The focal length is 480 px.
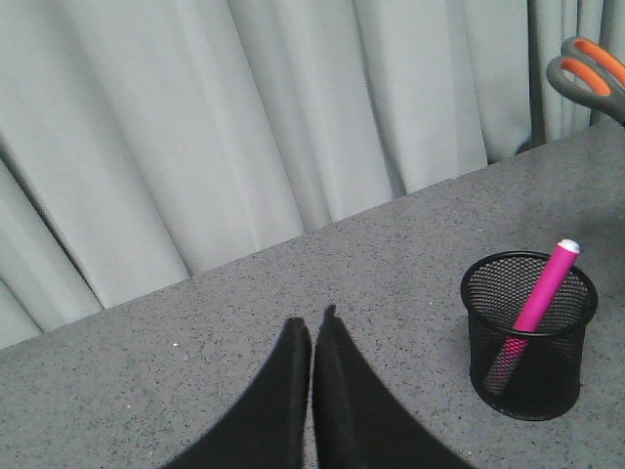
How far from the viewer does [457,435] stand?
1.209 ft

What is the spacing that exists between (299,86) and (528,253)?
0.310 m

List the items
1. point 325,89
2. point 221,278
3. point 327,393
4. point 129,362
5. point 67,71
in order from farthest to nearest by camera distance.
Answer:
point 221,278
point 325,89
point 129,362
point 67,71
point 327,393

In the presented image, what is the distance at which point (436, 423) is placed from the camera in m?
0.381

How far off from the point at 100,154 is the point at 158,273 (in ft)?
0.536

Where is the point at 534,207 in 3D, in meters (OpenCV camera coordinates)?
(0.270, -0.009, 0.591)

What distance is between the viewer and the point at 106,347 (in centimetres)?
53.0

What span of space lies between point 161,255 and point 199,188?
0.093 m

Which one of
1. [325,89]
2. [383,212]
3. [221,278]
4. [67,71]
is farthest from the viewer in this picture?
[383,212]

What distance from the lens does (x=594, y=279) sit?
0.474 metres

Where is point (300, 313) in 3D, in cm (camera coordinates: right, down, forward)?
(-1.4, 10.5, 51.6)

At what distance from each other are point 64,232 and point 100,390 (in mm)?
169

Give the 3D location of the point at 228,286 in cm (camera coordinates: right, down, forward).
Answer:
(-10.3, 8.6, 57.9)

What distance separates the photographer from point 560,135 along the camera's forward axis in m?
0.728

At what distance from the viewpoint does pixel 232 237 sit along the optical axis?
2.038 ft

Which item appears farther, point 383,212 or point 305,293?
point 383,212

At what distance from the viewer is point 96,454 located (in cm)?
41.8

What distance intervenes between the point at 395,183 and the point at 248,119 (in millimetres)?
247

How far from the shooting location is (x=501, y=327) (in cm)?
32.6

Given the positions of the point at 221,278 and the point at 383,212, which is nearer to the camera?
the point at 221,278

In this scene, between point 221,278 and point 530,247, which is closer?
point 530,247

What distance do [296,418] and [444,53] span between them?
57.6 cm

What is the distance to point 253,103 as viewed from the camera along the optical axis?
1.742 ft
